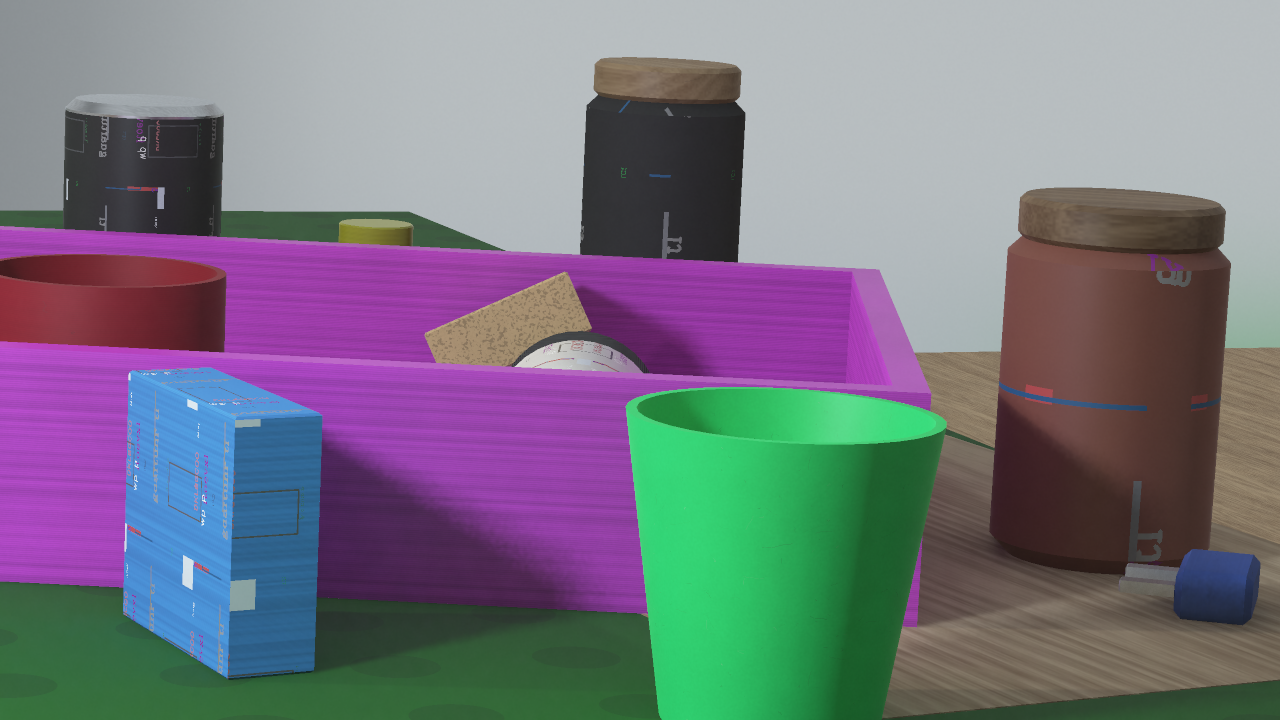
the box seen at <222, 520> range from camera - 953 millimeters
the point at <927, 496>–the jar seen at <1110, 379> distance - 233 millimeters
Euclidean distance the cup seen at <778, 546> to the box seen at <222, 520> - 167 millimeters
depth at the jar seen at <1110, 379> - 1134 millimeters
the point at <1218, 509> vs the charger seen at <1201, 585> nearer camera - the charger seen at <1201, 585>
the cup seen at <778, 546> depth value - 893 millimeters
